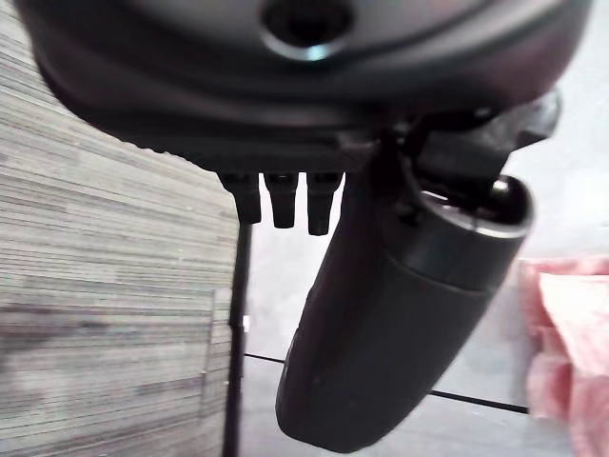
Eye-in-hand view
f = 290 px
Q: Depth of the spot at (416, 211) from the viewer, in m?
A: about 0.052 meters
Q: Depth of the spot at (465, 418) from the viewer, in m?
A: about 0.462 meters
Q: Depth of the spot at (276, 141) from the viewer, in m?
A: about 0.057 meters
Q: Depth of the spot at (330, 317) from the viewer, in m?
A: about 0.071 meters
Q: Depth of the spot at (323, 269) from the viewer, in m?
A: about 0.077 meters
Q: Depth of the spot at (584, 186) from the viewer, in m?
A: about 0.410 meters
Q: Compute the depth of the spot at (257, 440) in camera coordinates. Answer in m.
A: about 0.738 meters
